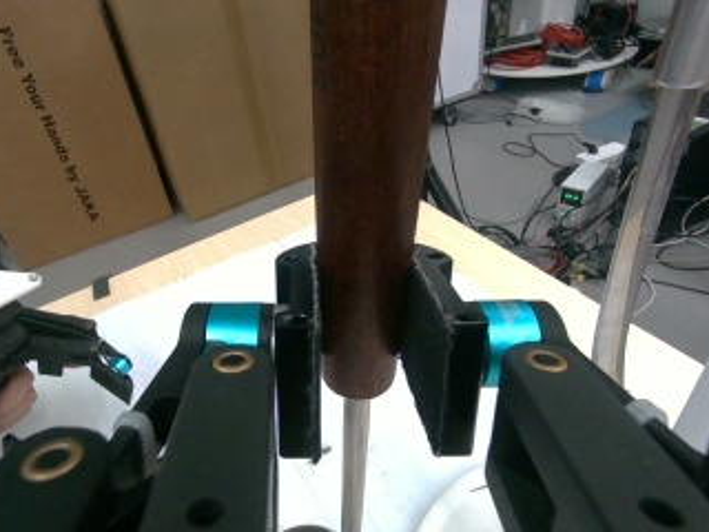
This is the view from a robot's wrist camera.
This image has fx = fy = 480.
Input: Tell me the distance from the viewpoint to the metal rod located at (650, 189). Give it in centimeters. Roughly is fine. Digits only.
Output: 16
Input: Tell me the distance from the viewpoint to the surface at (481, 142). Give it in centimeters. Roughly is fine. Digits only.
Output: 235
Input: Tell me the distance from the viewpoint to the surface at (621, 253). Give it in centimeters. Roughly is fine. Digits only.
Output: 17
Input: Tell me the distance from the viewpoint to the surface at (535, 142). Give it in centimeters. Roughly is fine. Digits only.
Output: 229
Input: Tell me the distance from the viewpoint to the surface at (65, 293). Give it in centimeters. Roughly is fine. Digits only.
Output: 165
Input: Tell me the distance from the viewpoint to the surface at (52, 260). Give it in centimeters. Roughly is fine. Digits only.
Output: 181
